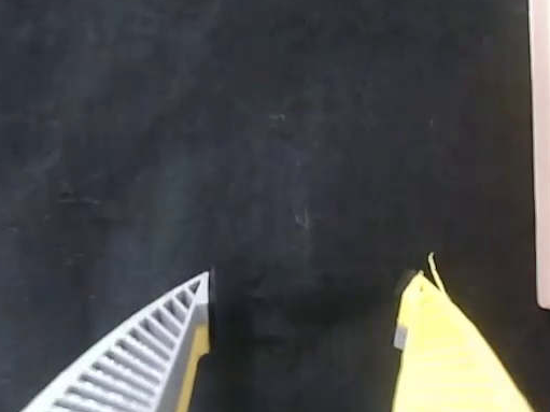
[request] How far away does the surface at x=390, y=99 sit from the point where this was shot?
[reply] about 13.7 centimetres
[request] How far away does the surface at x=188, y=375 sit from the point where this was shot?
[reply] about 10.1 centimetres
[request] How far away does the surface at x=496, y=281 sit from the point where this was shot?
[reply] about 13.5 centimetres
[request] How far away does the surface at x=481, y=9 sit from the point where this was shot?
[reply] about 14.1 centimetres
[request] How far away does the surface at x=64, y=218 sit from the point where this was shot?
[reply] about 12.8 centimetres
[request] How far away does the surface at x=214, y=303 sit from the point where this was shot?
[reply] about 12.5 centimetres
